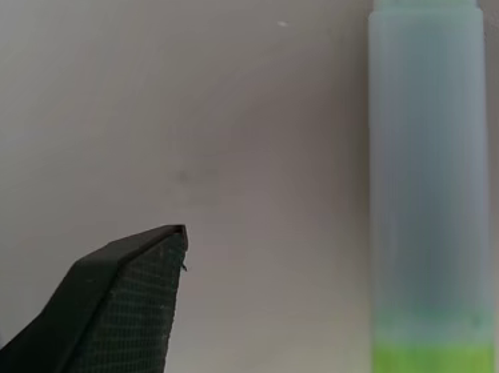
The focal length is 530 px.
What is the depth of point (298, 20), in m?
0.119
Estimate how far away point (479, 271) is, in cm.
10.7
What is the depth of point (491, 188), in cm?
11.6
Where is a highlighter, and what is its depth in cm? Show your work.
Pixel: (430, 245)
Edge pixels: (372, 248), (489, 246)
Size in pixels = √((489 - 372)² + (248 - 246)²) = 117 px
Physical size ≈ 2.4 cm
Distance = focal length × physical size / size in pixels = 530 × 2.4 / 117 = 10.9 cm
